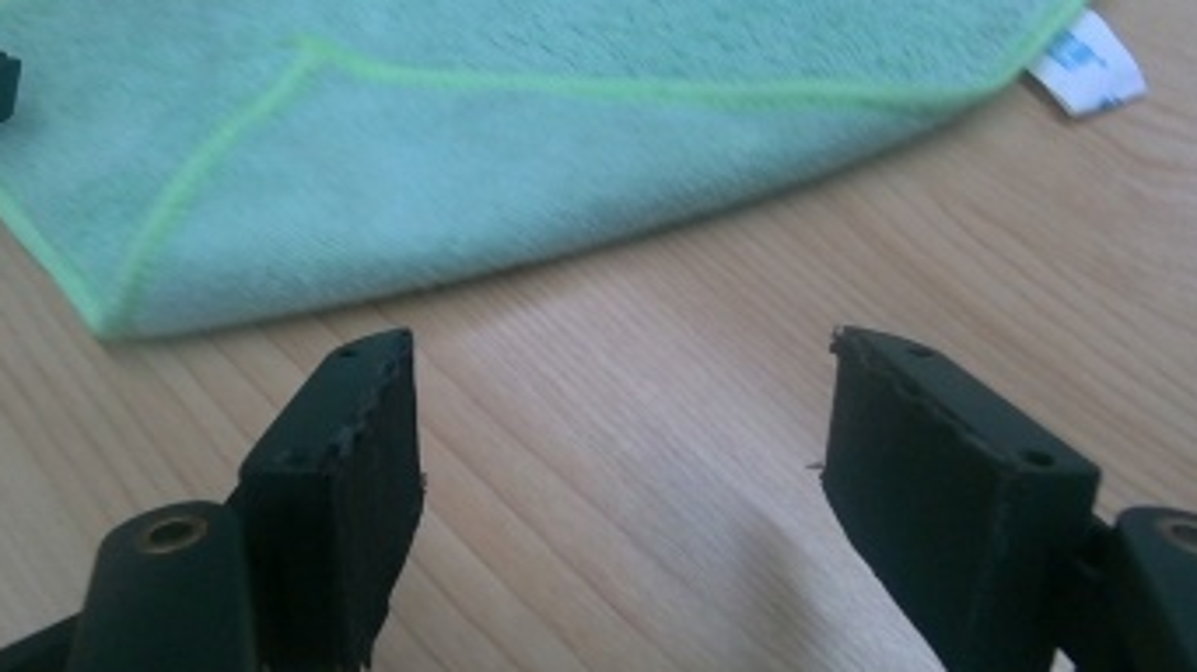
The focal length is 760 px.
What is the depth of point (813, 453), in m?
0.145
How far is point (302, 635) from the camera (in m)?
0.072
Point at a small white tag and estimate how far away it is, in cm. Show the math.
Location: (1086, 71)
Endpoints: (1058, 36), (1119, 104)
Size in pixels = sqrt((1119 - 1058)^2 + (104 - 36)^2) = 91 px
True size: about 2.2 cm
Distance = focal length * true size / size in pixels = 760 * 2.2 / 91 = 18.4 cm
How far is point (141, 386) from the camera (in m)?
0.170
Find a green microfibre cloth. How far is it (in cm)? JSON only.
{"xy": [355, 110], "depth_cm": 20.2}
